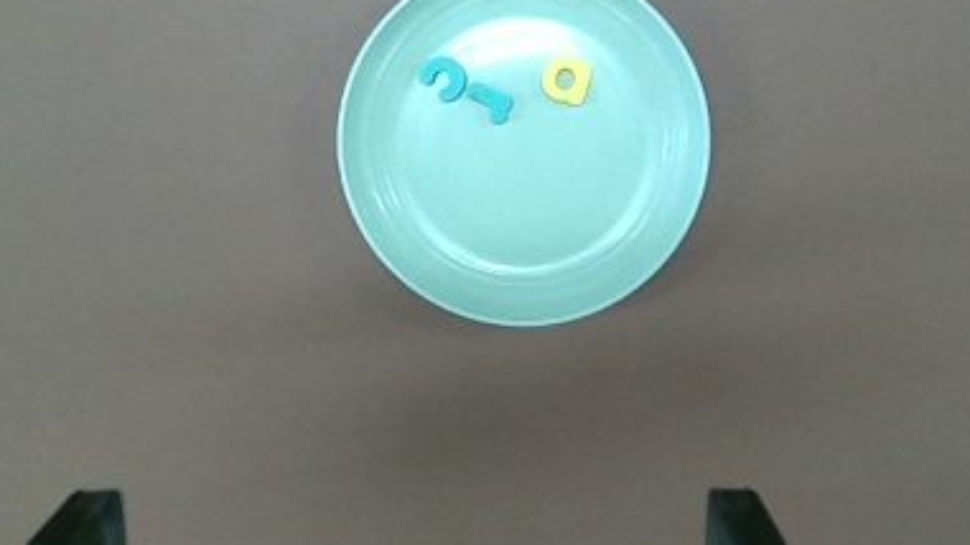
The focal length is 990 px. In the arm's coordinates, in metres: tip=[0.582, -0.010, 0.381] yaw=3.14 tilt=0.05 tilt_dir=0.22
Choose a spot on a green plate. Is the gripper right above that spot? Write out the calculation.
Green plate: pixel (520, 179)
Going straight down, the gripper lands at: (497, 183)
Offset right in the image ≈ 0.013 m
Offset up in the image ≈ 0.002 m
Image right, in the arm's axes = (cos(yaw), sin(yaw)) = (cos(3.14), sin(3.14)) = (-1.000, 0.002)
Image up, in the arm's axes = (-sin(yaw), cos(yaw)) = (-0.002, -1.000)
Move = offset right × image right + offset up × image up = 0.013 × (-1.000, 0.002) + 0.002 × (-0.002, -1.000) = (-0.013, -0.002) m
Goal = tip + move = (0.582, -0.010) + (-0.013, -0.002) = (0.569, -0.012) m
Length of the move = √((-0.013)² + (-0.002)²) = 0.013 m
Lined up (within 0.02 m)? 0.013 < 0.02, so yes
